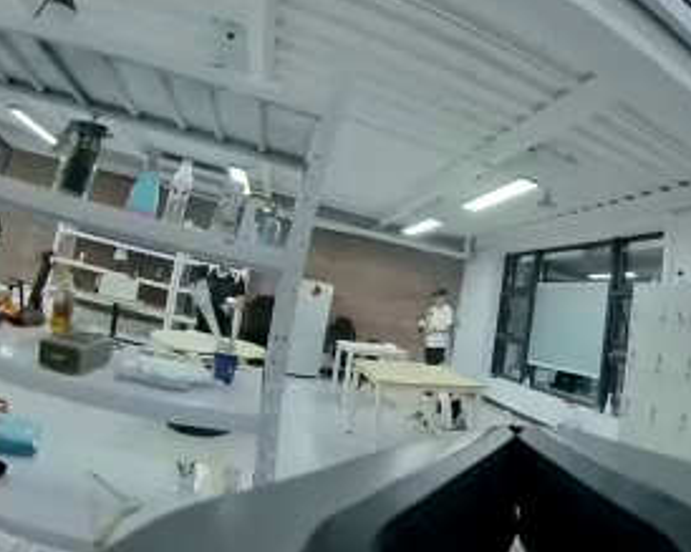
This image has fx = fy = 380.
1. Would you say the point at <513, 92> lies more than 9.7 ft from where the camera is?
No
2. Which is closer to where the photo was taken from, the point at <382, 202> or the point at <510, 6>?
The point at <510, 6>
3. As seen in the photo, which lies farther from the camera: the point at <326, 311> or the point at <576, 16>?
The point at <326, 311>
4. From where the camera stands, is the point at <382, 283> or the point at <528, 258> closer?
The point at <528, 258>
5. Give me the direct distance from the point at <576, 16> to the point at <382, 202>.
14.8 ft
